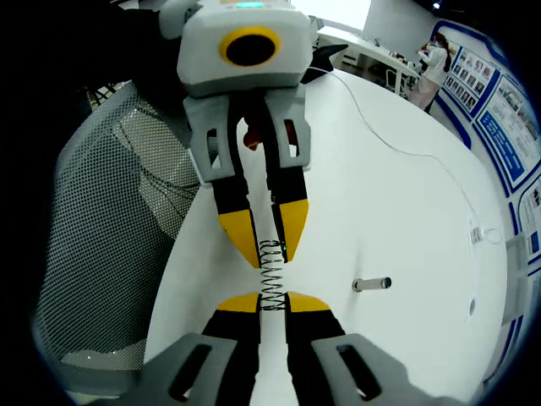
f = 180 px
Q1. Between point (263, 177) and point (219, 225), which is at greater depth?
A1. Point (263, 177)

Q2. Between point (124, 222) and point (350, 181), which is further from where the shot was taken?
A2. Point (350, 181)

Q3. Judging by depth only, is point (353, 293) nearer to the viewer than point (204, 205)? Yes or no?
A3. Yes

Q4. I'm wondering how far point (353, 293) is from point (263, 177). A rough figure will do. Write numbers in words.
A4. Nineteen centimetres

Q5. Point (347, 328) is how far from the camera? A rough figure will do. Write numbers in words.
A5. Sixteen centimetres

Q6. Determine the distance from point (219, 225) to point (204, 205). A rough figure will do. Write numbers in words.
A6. Three centimetres

